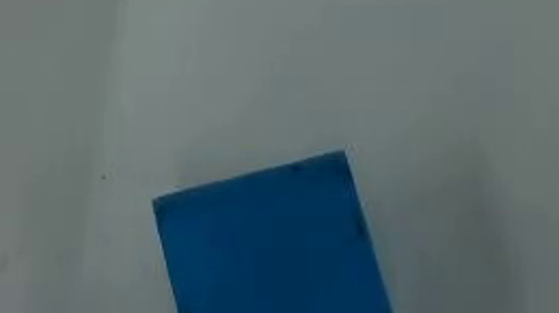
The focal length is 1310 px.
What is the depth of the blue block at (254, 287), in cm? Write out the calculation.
True size ≈ 4.8 cm
Edges: (177, 307), (374, 257)
Size in pixels = sqrt((374 - 177)^2 + (307 - 257)^2) = 203 px
Distance = focal length * true size / size in pixels = 1310 * 4.8 / 203 = 31.0 cm
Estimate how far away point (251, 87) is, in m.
0.38
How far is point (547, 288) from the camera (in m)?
0.35
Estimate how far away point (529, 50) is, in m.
0.37
